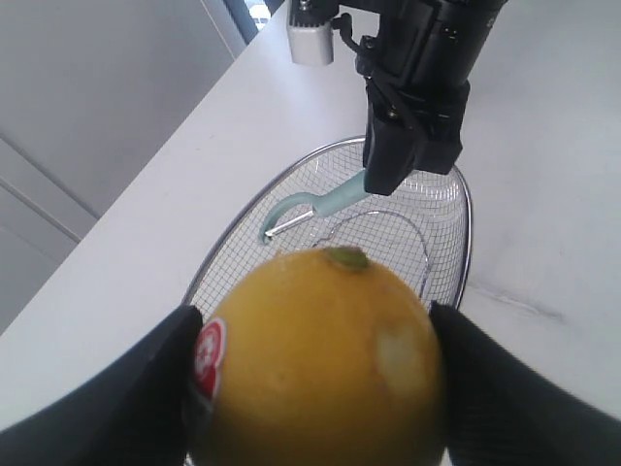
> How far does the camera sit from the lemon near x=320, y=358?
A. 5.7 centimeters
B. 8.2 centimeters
B.
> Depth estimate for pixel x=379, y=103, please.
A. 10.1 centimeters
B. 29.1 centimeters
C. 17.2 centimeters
B.
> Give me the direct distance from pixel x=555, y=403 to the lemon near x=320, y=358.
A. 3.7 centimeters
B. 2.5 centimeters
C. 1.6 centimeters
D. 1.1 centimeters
A.
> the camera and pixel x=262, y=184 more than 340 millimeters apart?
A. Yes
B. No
A.
